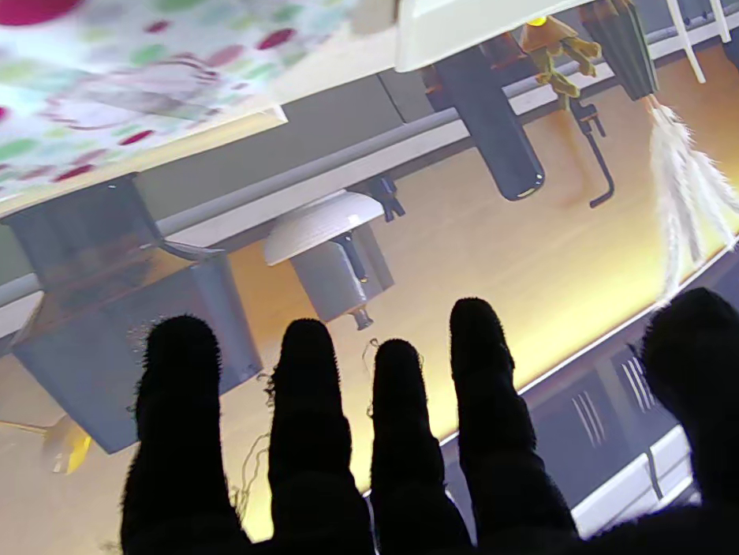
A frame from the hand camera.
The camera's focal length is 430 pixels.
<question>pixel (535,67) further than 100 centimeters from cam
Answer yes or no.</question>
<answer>No</answer>
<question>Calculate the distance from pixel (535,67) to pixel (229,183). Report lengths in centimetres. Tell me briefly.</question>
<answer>About 47.2 centimeters apart.</answer>
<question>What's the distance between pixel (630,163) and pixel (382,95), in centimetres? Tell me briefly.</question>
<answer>Best guess: 42.3 centimeters.</answer>
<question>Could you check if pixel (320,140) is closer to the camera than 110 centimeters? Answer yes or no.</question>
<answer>Yes</answer>
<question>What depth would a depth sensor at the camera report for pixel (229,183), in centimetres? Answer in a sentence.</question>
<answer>I'd say 49.7 centimeters.</answer>
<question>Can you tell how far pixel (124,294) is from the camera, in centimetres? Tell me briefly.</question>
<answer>Somewhere near 46.4 centimeters.</answer>
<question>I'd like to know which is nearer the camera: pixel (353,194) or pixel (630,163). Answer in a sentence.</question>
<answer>Pixel (353,194) is closer to the camera.</answer>
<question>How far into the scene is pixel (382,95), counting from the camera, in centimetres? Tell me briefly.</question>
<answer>Approximately 55.2 centimeters.</answer>
